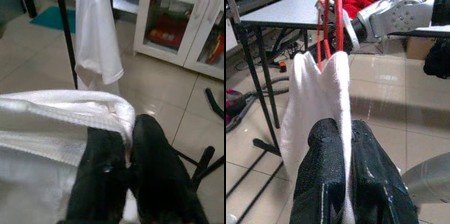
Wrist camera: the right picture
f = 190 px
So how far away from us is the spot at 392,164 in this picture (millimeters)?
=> Roughly 69 mm from the viewpoint.
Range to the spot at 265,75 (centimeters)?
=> I'd estimate 101.4 cm.
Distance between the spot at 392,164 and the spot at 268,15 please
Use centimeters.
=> About 99.0 cm.
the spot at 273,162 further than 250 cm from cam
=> Nope.
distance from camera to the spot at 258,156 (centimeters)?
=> I'd say 107.6 cm.
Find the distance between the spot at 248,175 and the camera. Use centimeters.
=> 98.2 cm from the camera.
